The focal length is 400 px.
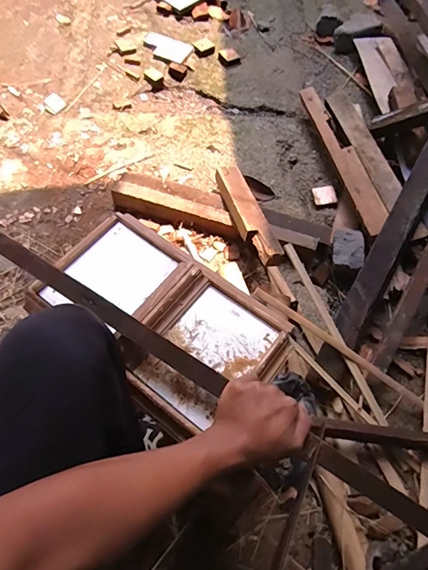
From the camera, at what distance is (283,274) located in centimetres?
98.5

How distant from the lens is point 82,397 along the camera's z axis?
1.340ft

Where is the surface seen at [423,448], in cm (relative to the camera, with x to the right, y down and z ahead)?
(38.4, 30.0, 74.3)

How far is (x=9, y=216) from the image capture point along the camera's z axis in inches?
41.64

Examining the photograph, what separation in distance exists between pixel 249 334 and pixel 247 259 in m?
0.433

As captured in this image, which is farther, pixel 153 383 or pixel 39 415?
pixel 153 383

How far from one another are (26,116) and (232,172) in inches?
27.49

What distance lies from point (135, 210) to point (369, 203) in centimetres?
59.2

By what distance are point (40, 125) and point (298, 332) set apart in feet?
3.258

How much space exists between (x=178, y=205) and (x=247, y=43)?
842 mm

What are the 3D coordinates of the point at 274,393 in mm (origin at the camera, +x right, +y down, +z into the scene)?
(73, 131, 487)

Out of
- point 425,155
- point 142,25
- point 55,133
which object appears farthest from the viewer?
point 142,25

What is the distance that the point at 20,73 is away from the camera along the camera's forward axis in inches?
54.03

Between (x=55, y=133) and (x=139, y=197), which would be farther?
(x=55, y=133)

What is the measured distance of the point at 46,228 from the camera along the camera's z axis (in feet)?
3.451

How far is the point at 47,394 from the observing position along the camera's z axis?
0.402 meters

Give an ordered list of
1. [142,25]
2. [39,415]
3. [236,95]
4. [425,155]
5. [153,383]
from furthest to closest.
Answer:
1. [142,25]
2. [236,95]
3. [425,155]
4. [153,383]
5. [39,415]

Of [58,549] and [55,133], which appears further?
[55,133]

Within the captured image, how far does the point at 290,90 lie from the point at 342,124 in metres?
0.321

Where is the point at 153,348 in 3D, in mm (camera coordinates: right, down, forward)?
(-81, 85, 545)

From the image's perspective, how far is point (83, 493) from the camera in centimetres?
32.6

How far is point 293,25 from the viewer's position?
152.9 centimetres

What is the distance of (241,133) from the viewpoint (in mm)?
1238
